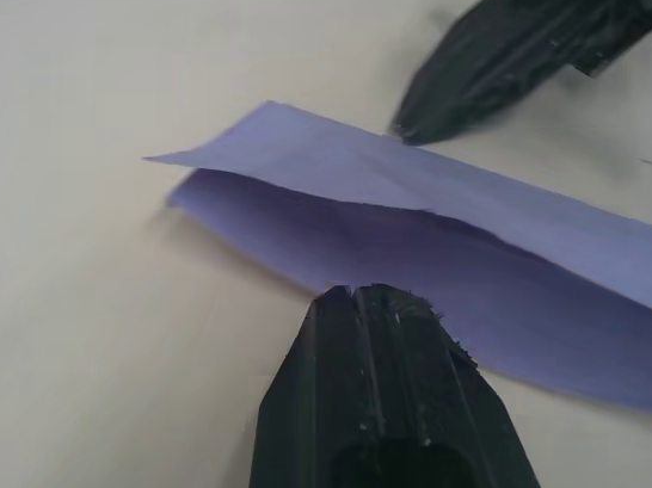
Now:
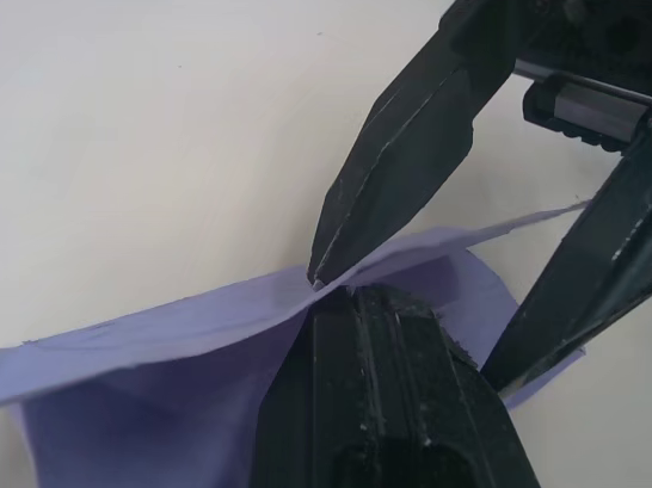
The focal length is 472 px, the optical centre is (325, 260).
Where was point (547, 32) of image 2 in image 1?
out of view
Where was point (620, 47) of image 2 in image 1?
moved
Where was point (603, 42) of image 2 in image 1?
moved
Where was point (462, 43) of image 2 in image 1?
moved
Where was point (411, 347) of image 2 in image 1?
on the gripper
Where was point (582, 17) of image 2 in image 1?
out of view
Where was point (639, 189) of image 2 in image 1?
on the gripper
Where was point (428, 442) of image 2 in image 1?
on the gripper
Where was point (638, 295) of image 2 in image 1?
on the gripper
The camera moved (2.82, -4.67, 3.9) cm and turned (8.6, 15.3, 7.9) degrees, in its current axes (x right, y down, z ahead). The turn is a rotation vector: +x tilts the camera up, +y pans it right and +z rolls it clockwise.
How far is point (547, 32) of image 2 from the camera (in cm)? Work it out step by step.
Same point in image 1: out of view, so can't triangulate
Estimated depth ≈ 10.3 cm
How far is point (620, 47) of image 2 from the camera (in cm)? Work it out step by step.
Same point in image 1: it moved, so can't triangulate
Estimated depth ≈ 9.4 cm
